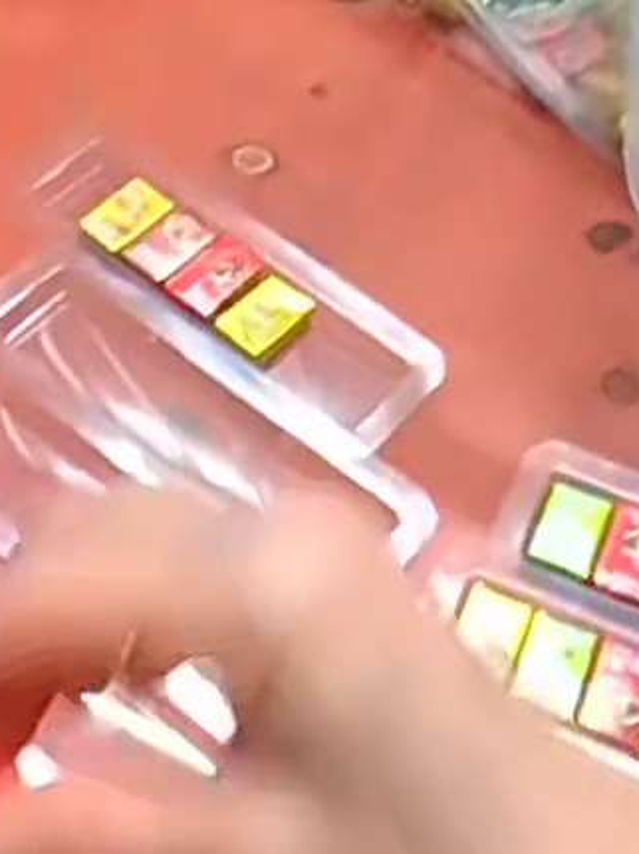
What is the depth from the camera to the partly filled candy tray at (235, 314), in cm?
36.6
